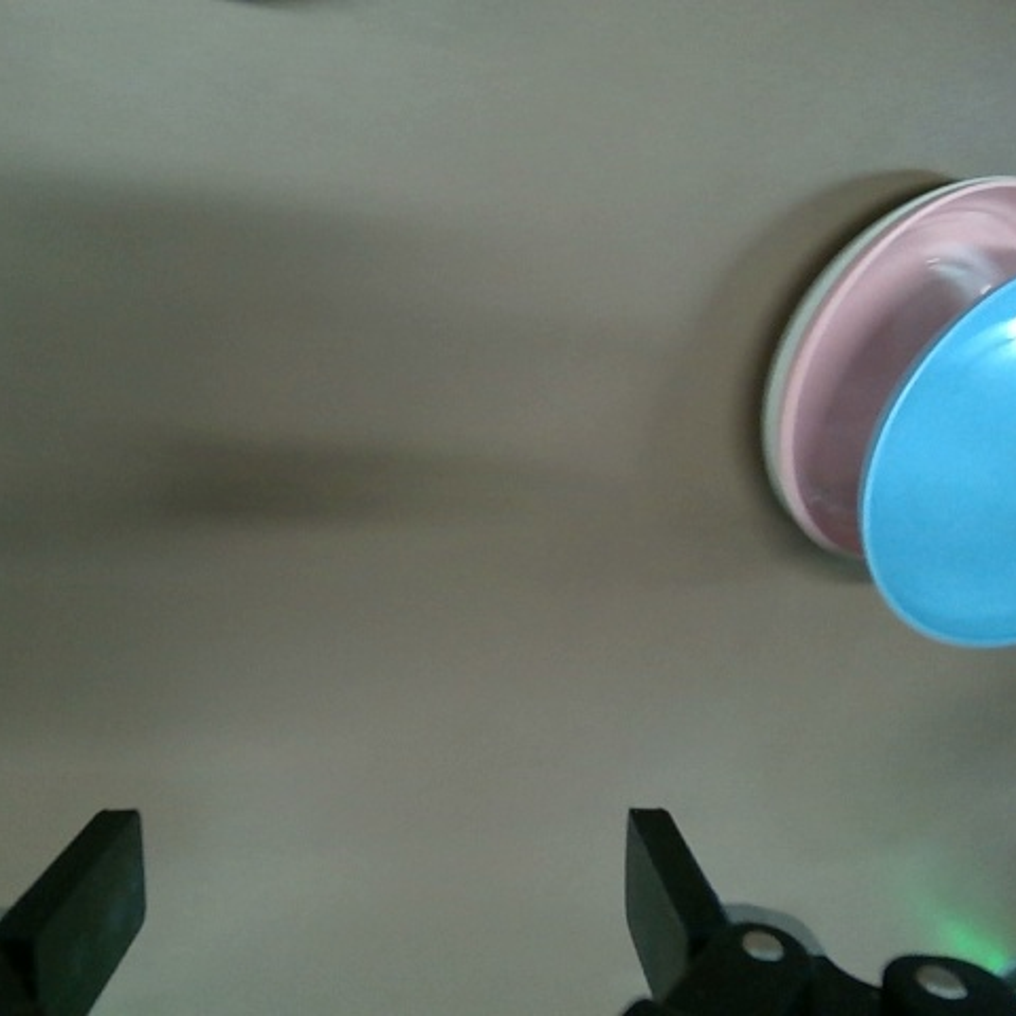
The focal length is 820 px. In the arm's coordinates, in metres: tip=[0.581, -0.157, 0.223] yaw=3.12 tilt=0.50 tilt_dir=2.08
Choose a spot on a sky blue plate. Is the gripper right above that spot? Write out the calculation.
Sky blue plate: at (1002, 456)
Spot straight below the gripper: (270, 412)
Error right in the image ≈ 0.363 m
Error up in the image ≈ -0.049 m
Image right, in the arm's axes = (cos(yaw), sin(yaw)) = (cos(3.12), sin(3.12)) = (-1.000, 0.022)
Image up, in the arm's axes = (-sin(yaw), cos(yaw)) = (-0.022, -1.000)
Move = error right * image right + error up * image up = 0.363 * (-1.000, 0.022) + (-0.049) * (-0.022, -1.000) = (-0.362, 0.057) m
New position = tip + move = (0.581, -0.157) + (-0.362, 0.057) = (0.219, -0.100) m
Length of the move = sqrt((-0.362)^2 + 0.057^2) = 0.366 m
Lined up (within 0.02 m)? 0.366 >= 0.02, so no
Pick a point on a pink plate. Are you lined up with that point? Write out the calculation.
Pink plate: at (898, 341)
Spot straight below the gripper: (270, 412)
Error right in the image ≈ 0.302 m
Error up in the image ≈ 0.011 m
Image right, in the arm's axes = (cos(yaw), sin(yaw)) = (cos(3.12), sin(3.12)) = (-1.000, 0.022)
Image up, in the arm's axes = (-sin(yaw), cos(yaw)) = (-0.022, -1.000)
Move = error right * image right + error up * image up = 0.302 * (-1.000, 0.022) + 0.011 * (-0.022, -1.000) = (-0.302, -0.004) m
New position = tip + move = (0.581, -0.157) + (-0.302, -0.004) = (0.279, -0.161) m
Length of the move = sqrt((-0.302)^2 + (-0.004)^2) = 0.302 m
Lined up (within 0.02 m)? 0.302 >= 0.02, so no
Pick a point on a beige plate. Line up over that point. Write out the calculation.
Beige plate: at (773, 405)
Spot straight below the gripper: (270, 412)
Error right in the image ≈ 0.242 m
Error up in the image ≈ -0.019 m
Image right, in the arm's axes = (cos(yaw), sin(yaw)) = (cos(3.12), sin(3.12)) = (-1.000, 0.022)
Image up, in the arm's axes = (-sin(yaw), cos(yaw)) = (-0.022, -1.000)
Move = error right * image right + error up * image up = 0.242 * (-1.000, 0.022) + (-0.019) * (-0.022, -1.000) = (-0.242, 0.024) m
New position = tip + move = (0.581, -0.157) + (-0.242, 0.024) = (0.339, -0.133) m
Length of the move = sqrt((-0.242)^2 + 0.024^2) = 0.243 m
Lined up before moving (within 0.02 m)? 0.243 >= 0.02, so no
